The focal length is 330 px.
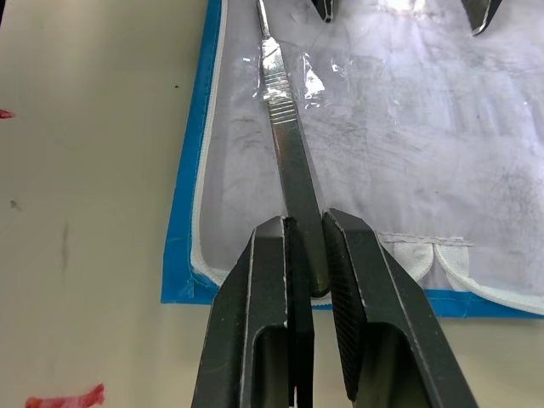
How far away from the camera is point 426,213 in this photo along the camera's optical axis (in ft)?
0.385

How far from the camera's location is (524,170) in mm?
128

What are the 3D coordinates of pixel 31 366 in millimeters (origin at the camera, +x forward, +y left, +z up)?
(95, 70, -48)

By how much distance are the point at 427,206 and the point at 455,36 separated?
8.3cm

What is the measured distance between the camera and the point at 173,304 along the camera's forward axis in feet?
0.343

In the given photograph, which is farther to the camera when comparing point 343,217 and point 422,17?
point 422,17

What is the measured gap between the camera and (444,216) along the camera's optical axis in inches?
4.64

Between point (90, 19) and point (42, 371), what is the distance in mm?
126

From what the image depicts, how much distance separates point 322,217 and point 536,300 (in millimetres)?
81

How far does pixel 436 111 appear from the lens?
131 mm

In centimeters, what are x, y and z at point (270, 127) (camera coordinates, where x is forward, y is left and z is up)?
(12.1, 0.1, 2.6)

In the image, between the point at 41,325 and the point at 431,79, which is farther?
the point at 431,79

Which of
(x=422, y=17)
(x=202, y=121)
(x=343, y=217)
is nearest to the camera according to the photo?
(x=343, y=217)

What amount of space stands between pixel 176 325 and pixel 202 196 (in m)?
0.041

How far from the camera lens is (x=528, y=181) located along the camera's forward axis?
12.7 centimetres

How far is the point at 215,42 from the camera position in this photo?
128 mm

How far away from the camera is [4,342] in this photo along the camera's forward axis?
0.095 m

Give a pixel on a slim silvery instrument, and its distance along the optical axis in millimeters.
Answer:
(285, 140), 118 millimeters
